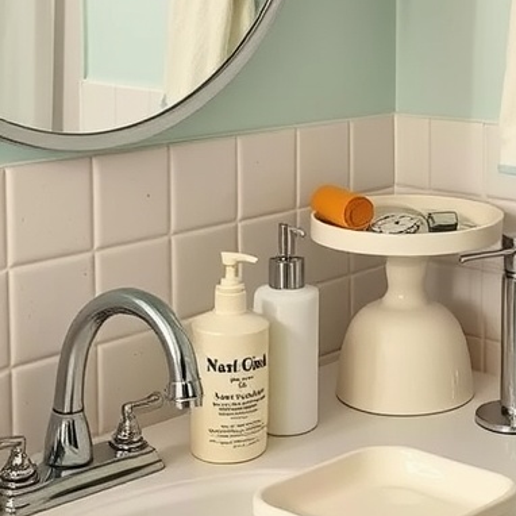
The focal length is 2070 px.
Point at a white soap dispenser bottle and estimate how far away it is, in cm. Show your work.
Pixel: (230, 374)
Edge pixels: (230, 462), (233, 253)
Apparent span = sqrt((233 - 230)^2 + (462 - 253)^2) = 209 px
Real span ≈ 19.5 cm
Depth = focal length * real span / apparent span = 2070 * 19.5 / 209 = 193.1 cm
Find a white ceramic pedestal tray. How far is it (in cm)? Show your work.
Pixel: (404, 318)
Edge pixels: (393, 411), (427, 196)
Apparent span = sqrt((427 - 393)^2 + (411 - 196)^2) = 218 px
Real span ≈ 22.0 cm
Depth = focal length * real span / apparent span = 2070 * 22.0 / 218 = 208.9 cm
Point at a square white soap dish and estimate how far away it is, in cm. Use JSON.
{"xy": [384, 512], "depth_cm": 183.6}
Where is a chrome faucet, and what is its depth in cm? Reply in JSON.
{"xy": [513, 330], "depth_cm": 204.4}
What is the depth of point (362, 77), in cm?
226.1
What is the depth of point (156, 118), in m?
1.980
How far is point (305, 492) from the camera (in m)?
1.833
